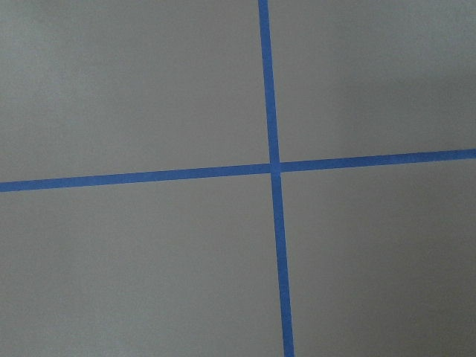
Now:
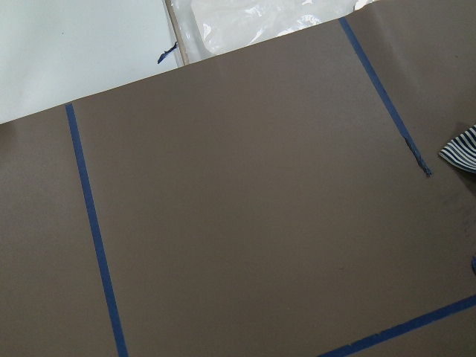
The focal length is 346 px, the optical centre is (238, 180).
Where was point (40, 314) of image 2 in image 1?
[183, 38]
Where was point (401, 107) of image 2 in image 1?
out of view
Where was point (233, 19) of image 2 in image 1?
out of view
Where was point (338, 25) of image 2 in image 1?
out of view
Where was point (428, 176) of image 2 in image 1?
out of view
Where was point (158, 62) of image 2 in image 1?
out of view
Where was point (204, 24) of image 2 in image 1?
out of view
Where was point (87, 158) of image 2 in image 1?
out of view
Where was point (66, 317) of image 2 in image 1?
[211, 48]
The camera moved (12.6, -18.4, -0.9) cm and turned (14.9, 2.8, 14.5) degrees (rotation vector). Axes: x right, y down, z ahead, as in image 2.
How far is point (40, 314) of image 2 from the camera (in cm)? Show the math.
In image 1: (183, 38)
Lens distortion: small
Corrected for the turn = (183, 38) rotated by (-14.9, -2.8, -14.5) degrees = (148, 152)
Parallax in y = 152 − 314 = -162 px
Pixels from centre = 152 − 180 = -28 px
Depth = (focal length × move down − pixels from centre × move ahead) ÷ parallax = (346 × (-18.4) − (-28) × (-0.9)) ÷ (-162) = (-6366.4 − 25.2) ÷ (-162) = -6391.6 ÷ (-162) = 39.5 cm
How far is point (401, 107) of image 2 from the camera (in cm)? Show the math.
In image 1: out of view, so can't triangulate
Estimated depth ≈ 45.3 cm
